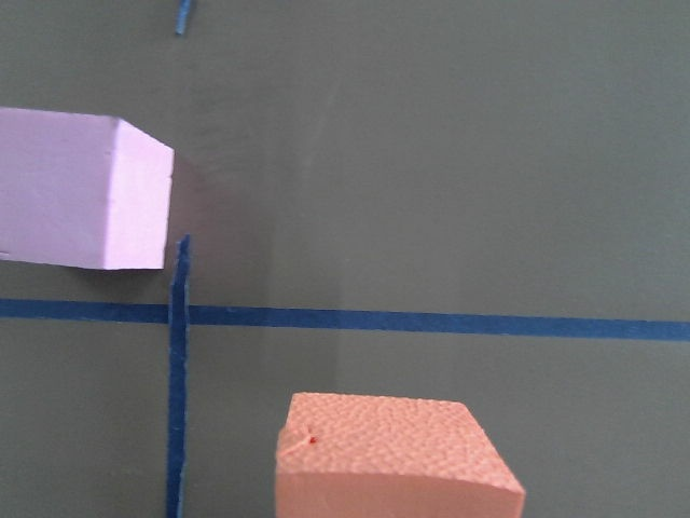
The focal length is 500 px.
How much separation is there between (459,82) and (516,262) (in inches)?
3.76

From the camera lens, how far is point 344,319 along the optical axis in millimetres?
254

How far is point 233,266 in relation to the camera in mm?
254

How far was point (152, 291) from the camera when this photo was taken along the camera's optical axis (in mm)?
254

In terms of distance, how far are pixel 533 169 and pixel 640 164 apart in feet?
0.181

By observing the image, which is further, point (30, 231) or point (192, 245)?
point (192, 245)

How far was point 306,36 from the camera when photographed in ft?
0.830

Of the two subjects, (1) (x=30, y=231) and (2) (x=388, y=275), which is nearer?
(1) (x=30, y=231)

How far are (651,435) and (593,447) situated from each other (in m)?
0.030

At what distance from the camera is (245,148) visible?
0.832 ft

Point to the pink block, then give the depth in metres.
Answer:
(76,189), 0.192 metres

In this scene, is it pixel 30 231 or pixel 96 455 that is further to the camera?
pixel 96 455

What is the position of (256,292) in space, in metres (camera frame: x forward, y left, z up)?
(0.254, 0.045, -0.016)

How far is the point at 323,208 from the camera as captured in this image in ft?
0.831

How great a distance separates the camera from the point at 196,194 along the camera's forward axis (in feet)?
0.832

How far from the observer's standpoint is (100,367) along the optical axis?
25.5 cm

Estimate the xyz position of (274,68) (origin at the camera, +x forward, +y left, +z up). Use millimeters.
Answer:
(253, 36, 97)

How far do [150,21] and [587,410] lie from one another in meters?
0.297
